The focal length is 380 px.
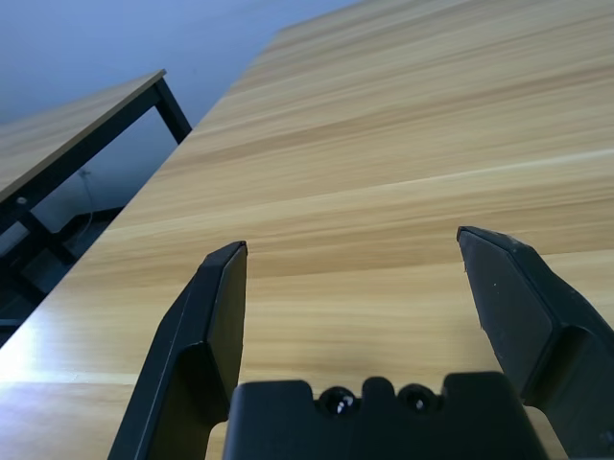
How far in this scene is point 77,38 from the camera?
3.940 feet

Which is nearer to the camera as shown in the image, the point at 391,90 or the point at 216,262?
the point at 216,262

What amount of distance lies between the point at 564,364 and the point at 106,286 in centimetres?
28.1

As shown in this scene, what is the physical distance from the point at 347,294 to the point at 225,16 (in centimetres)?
109.2

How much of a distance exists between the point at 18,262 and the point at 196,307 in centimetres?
190.7

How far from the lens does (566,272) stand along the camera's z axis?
161 millimetres

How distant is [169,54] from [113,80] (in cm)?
26.2

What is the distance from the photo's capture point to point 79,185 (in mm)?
1674

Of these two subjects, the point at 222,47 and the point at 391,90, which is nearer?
the point at 391,90

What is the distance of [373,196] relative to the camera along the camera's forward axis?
24.8cm

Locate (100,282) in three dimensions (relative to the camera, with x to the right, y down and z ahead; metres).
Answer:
(-0.155, 0.038, 0.282)

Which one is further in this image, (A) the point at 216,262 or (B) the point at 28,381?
(B) the point at 28,381

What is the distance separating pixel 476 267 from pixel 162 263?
222 mm

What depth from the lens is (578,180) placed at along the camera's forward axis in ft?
0.651

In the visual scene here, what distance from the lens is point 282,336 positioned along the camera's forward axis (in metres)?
0.187

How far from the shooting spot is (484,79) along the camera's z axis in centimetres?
32.2

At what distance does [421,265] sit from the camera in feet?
0.627

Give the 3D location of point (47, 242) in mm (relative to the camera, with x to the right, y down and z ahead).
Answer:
(-1156, 48, 1668)

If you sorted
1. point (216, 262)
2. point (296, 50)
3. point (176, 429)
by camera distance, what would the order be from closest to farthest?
point (176, 429), point (216, 262), point (296, 50)

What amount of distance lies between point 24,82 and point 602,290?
69.20 inches

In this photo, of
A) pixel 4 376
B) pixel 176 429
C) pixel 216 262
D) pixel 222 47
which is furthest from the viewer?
pixel 222 47

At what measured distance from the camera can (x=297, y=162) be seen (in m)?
0.320

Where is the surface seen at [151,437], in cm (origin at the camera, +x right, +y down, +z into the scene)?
(-2.6, 3.4, 6.1)
